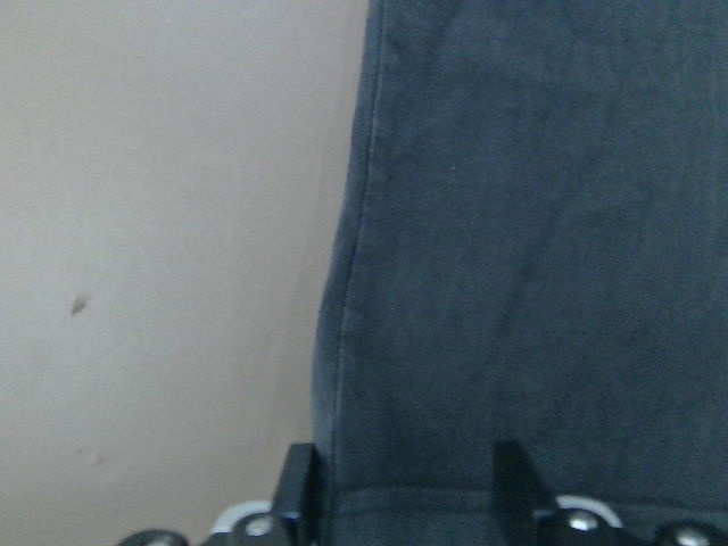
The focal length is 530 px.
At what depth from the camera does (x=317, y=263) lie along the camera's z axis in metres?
0.202

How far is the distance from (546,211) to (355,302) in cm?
9.6

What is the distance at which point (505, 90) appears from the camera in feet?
0.768

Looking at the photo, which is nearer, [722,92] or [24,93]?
[24,93]

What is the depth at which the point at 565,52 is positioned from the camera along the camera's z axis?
0.242m

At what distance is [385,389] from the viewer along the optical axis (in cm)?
19.4

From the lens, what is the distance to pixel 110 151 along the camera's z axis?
195mm

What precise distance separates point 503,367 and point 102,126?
7.11 inches

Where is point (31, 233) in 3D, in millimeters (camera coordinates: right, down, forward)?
(-116, -15, 184)

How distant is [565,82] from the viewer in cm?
24.0

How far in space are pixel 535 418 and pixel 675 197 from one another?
11.8 cm

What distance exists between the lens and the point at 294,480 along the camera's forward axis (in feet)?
0.420

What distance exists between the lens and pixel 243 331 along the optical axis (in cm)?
19.2

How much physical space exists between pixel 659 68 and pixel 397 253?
0.155m

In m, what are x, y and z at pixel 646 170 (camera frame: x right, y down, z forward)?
(0.126, -0.047, 0.237)

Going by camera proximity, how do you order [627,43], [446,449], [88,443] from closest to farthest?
[88,443] → [446,449] → [627,43]

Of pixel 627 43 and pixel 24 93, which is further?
pixel 627 43

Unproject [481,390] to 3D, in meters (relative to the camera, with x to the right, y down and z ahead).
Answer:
(0.047, 0.046, 0.211)

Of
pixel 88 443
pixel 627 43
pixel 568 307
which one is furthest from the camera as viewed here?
pixel 627 43

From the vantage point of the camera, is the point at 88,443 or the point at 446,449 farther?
the point at 446,449

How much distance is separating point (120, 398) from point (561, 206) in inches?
7.51

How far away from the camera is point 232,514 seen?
11.1 cm

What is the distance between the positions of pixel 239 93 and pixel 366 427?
0.137 metres
